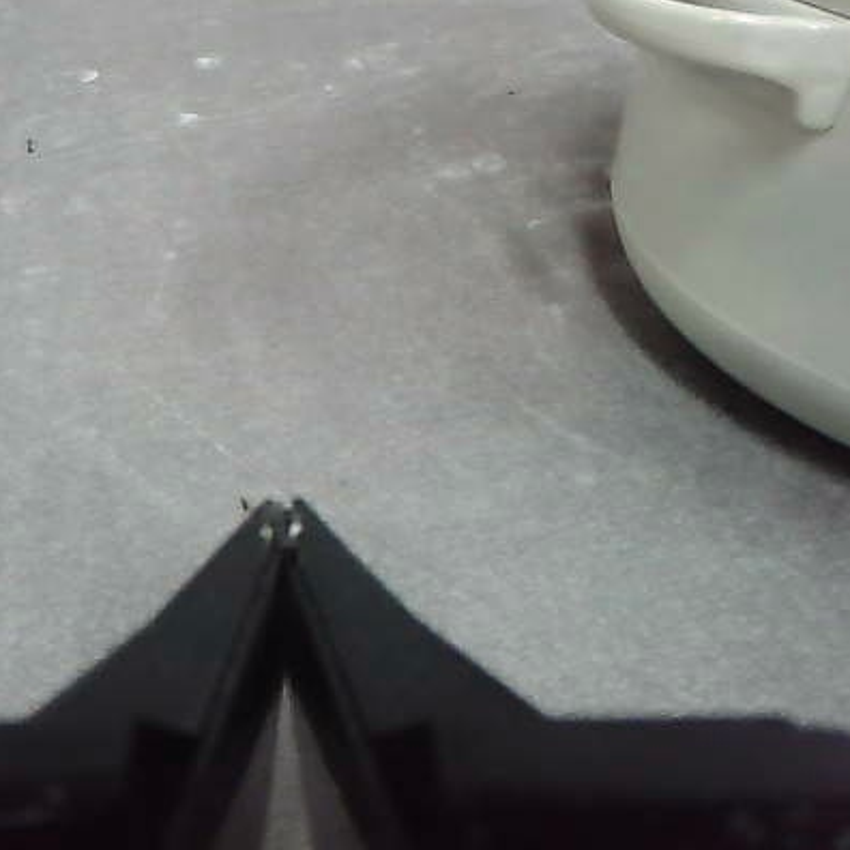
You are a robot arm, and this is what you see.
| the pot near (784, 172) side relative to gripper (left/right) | Right |
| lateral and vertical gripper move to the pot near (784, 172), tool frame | 11.7 cm right, 2.7 cm up |
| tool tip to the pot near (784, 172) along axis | 11.3 cm |
